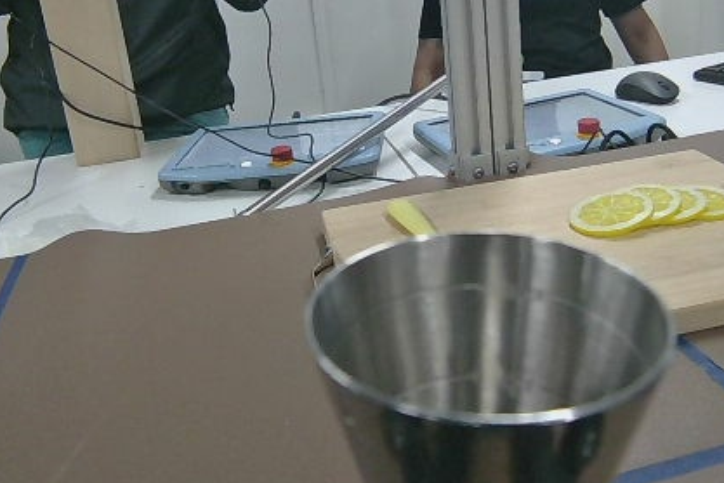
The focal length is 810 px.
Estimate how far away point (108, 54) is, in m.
1.21
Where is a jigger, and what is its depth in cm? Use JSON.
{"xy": [495, 362], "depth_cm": 16.1}
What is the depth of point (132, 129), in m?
1.25
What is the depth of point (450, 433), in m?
0.11
